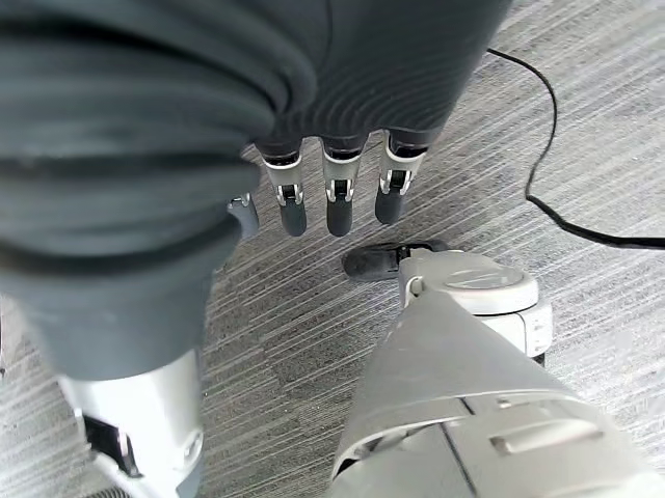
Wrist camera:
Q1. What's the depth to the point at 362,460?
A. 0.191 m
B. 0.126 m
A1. B.

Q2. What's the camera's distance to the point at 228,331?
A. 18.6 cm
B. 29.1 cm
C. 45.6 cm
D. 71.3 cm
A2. D.

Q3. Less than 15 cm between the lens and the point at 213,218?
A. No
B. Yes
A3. B.

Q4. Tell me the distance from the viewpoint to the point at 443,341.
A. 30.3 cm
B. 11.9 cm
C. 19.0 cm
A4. C.

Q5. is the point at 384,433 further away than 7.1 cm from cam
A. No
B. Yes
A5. B.

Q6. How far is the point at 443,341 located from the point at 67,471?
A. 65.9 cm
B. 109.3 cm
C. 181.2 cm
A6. B.

